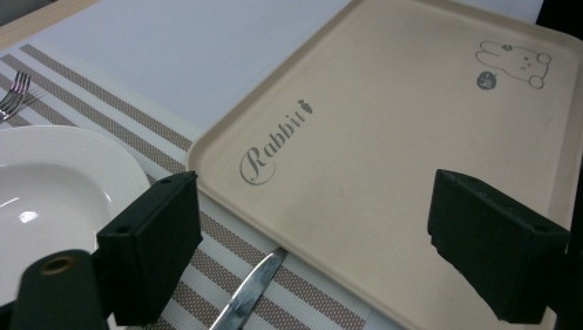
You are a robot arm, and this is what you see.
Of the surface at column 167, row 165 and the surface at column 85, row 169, the surface at column 167, row 165 is lower.
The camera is 20.7 cm above the work surface.
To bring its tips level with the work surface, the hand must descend 11.0 cm.
